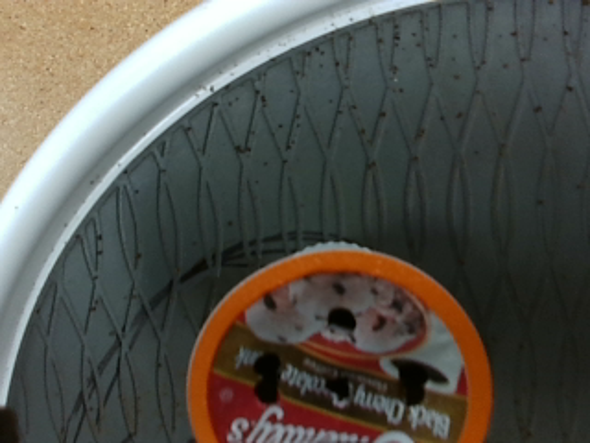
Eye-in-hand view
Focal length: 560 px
(1) How far is the spot at pixel (x=489, y=242) from me, looking through this camera?
Solution: Around 0.132m.
(2) How far is the spot at pixel (x=205, y=373) from me, looking through this camera?
Solution: Around 0.096m.
(3) How far is the spot at pixel (x=26, y=95) from me, looking through this camera?
Solution: Around 0.317m.
